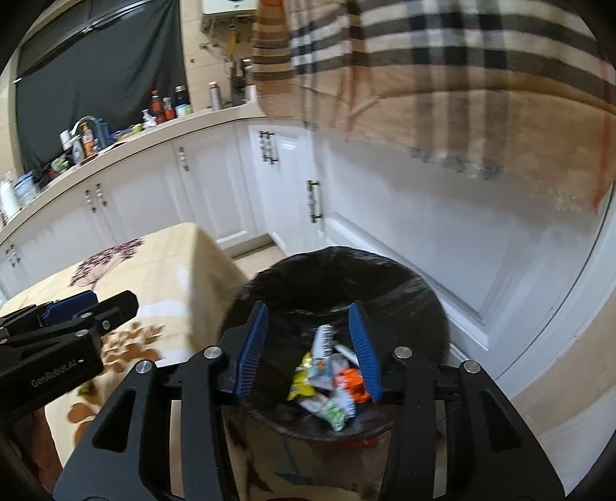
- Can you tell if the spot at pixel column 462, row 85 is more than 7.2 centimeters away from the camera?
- Yes.
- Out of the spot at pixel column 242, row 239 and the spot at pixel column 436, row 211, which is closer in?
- Looking at the spot at pixel column 242, row 239 and the spot at pixel column 436, row 211, what sits nearer the lens is the spot at pixel column 436, row 211.
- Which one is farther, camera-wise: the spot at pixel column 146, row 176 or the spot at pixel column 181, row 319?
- Depth comparison of the spot at pixel column 146, row 176 and the spot at pixel column 181, row 319: the farther is the spot at pixel column 146, row 176.
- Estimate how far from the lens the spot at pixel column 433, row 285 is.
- The estimated depth of the spot at pixel column 433, row 285 from the camera is 34.8 centimeters.
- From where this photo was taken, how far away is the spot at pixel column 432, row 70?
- The spot at pixel column 432, row 70 appears at a camera distance of 15.9 centimeters.
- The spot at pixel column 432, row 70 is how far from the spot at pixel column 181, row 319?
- The spot at pixel column 181, row 319 and the spot at pixel column 432, row 70 sit about 33.3 centimeters from each other.
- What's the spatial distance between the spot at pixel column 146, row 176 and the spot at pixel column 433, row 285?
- The 3D distance between the spot at pixel column 146, row 176 and the spot at pixel column 433, row 285 comes to 111.8 centimeters.
